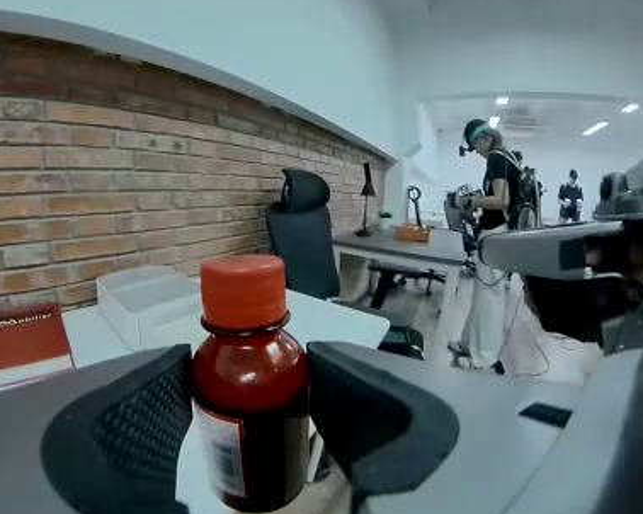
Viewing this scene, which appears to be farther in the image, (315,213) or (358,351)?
(315,213)

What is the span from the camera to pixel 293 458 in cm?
9.2

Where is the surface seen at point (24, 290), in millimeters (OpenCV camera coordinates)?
(-641, 106, 330)

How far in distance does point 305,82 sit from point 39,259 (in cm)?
113.1

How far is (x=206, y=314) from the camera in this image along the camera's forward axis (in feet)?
0.257

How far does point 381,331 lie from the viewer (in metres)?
0.604

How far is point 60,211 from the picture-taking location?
1.247 ft

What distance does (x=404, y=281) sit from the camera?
9.967ft

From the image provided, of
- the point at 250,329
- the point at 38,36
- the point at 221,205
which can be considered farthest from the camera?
the point at 221,205

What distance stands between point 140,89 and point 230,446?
79.1cm

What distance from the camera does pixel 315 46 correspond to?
982mm

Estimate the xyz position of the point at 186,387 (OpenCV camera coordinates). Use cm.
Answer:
(-4.6, 5.0, 8.1)

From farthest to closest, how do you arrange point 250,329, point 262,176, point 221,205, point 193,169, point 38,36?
point 262,176
point 221,205
point 193,169
point 38,36
point 250,329

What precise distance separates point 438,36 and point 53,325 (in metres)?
3.486

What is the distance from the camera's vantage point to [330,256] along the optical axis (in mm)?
1215

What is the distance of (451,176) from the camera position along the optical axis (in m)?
4.146

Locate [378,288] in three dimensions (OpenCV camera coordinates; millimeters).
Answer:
(269, 148, 1254)

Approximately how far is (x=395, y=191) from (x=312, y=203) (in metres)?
1.850

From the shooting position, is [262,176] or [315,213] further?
[315,213]

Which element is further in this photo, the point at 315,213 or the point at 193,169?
the point at 315,213

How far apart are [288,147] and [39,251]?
41.17 inches

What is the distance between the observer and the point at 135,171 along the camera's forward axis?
1.743 ft

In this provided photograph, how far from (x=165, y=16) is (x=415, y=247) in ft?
5.022
